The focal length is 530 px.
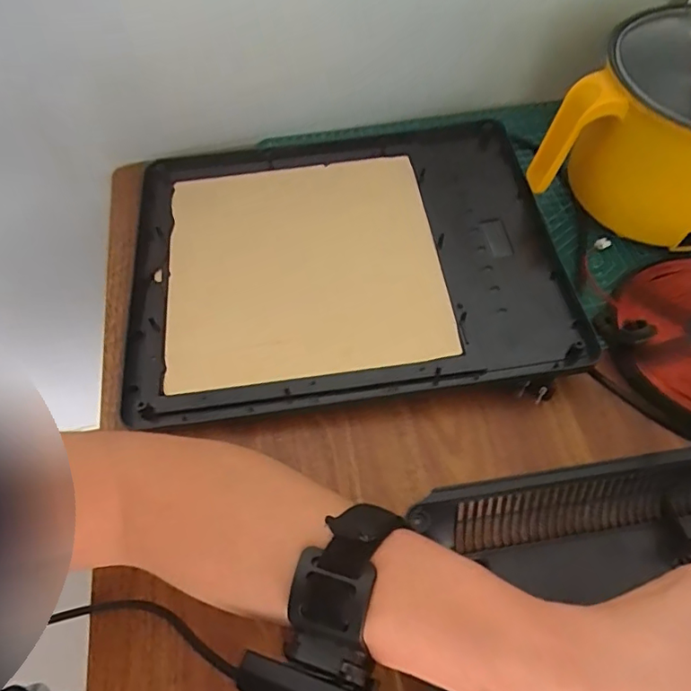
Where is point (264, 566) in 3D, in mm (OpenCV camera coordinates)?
(-38, 104, 249)

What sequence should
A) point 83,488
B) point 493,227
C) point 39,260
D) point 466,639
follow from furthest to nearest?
point 39,260
point 493,227
point 83,488
point 466,639

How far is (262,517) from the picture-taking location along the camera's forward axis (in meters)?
0.26

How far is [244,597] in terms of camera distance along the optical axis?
0.850 ft

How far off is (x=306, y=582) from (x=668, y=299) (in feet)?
1.21

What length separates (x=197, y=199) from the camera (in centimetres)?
50.5

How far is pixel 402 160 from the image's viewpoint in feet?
1.64

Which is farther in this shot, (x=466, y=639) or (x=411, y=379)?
(x=411, y=379)

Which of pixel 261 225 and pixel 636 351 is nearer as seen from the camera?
pixel 636 351

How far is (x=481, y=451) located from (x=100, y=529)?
9.70 inches

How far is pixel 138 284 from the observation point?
1.471 feet

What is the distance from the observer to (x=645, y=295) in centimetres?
43.1

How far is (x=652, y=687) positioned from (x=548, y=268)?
0.32 meters

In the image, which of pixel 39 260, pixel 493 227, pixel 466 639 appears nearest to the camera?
pixel 466 639

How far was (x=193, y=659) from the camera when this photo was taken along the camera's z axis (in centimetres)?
30.9

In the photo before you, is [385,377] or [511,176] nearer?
[385,377]

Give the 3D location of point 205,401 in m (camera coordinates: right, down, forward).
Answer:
(-0.101, 0.041, 0.384)

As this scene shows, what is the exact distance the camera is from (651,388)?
0.40 metres

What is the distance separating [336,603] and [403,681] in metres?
0.12

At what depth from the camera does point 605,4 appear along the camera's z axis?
496mm

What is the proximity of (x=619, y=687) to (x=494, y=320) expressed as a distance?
10.44 inches

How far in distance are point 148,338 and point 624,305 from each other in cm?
38.2

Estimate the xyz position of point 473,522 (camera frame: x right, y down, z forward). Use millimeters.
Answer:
(79, 109, 325)
